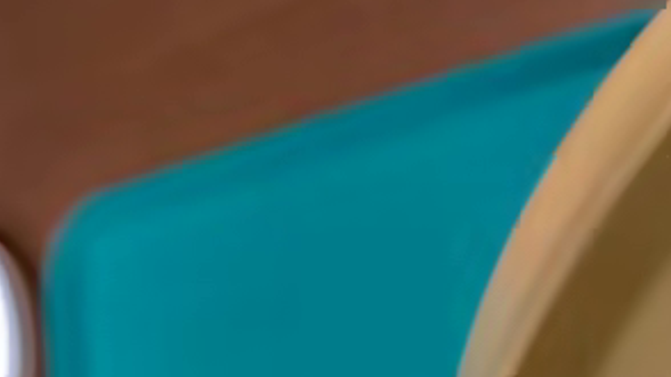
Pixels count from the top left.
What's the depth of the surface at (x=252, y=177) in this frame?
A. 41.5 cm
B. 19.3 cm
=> A
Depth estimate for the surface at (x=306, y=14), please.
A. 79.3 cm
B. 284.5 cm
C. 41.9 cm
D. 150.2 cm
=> C
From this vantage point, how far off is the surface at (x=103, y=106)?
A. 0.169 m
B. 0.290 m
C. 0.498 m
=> C
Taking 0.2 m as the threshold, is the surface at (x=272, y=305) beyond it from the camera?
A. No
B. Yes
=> B
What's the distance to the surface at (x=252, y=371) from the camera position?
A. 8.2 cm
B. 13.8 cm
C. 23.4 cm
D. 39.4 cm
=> D
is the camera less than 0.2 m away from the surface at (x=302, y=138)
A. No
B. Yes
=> A
